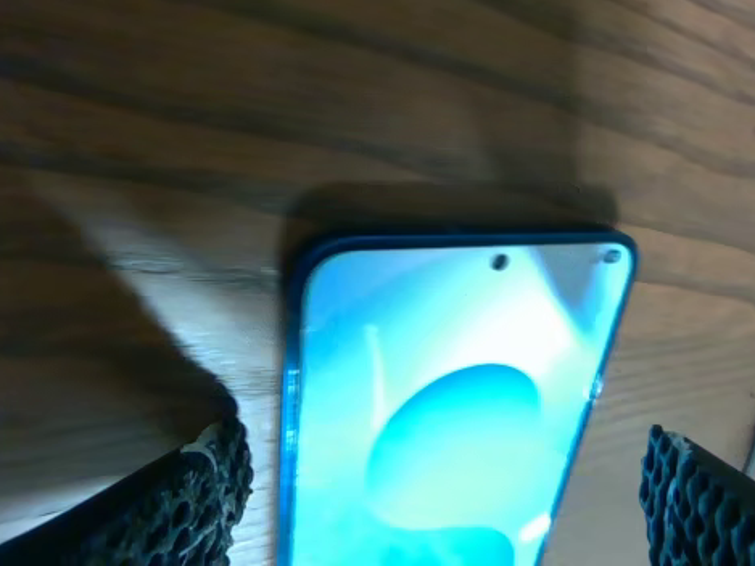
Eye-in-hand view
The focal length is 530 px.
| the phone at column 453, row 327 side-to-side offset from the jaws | 0.1 in right |
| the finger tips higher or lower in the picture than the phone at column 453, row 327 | lower |
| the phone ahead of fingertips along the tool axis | 0.5 in |
